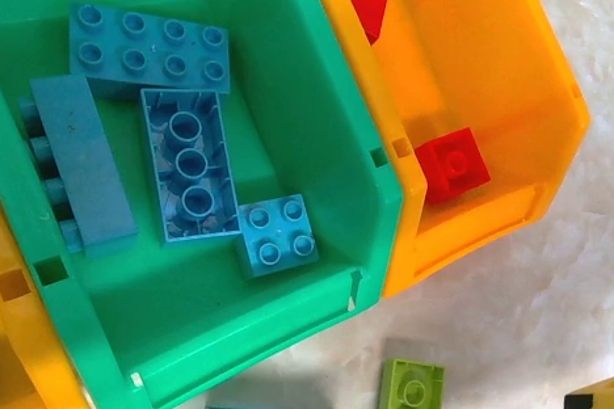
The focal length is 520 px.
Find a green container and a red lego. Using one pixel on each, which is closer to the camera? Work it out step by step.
Green container: at (156, 320), depth: about 21.9 cm
Red lego: at (450, 159), depth: about 27.9 cm
Depths: 21.9 < 27.9
Closer to the camera: green container
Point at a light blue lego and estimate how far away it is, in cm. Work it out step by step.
Pixel: (126, 51)
Opposite edges: (70, 51), (227, 51)
Apparent size = 227 - 70 = 157 px
Real size: about 6.3 cm
Distance = focal length * real size / apparent size = 520 * 6.3 / 157 = 20.9 cm
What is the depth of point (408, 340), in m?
0.279
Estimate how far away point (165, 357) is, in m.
0.180
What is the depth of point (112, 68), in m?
0.209
